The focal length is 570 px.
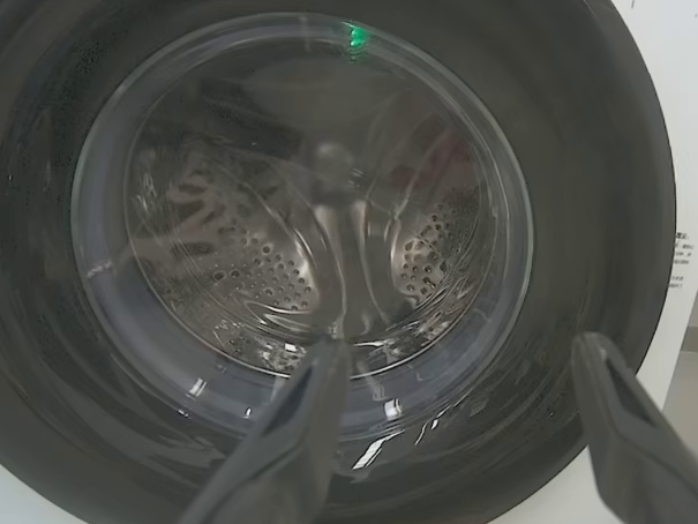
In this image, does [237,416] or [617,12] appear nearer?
[617,12]

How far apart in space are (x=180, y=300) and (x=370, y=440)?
178 millimetres

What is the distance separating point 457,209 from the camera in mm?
403

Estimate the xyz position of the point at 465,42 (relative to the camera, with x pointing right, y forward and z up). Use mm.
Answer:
(68, 320, 128)

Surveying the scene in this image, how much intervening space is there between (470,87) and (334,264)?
173 mm

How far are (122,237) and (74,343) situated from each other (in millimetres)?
73

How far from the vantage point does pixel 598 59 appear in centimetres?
30.1

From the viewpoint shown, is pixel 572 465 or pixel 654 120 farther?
pixel 572 465

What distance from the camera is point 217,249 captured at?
0.445 meters

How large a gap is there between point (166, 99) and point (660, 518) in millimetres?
367

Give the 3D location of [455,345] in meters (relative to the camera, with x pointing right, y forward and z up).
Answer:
(0.084, 0.437, -0.067)

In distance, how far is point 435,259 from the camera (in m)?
0.425

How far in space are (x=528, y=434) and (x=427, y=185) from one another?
0.651ft

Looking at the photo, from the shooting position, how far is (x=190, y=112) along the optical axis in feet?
1.268

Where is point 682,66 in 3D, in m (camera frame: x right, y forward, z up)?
(0.220, 0.334, 0.131)

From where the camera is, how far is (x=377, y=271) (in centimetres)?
43.9

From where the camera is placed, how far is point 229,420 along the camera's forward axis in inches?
17.74

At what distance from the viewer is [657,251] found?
13.29 inches

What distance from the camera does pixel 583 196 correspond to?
0.343 meters

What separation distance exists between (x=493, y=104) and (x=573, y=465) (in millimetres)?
312

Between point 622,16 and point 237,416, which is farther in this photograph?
point 237,416
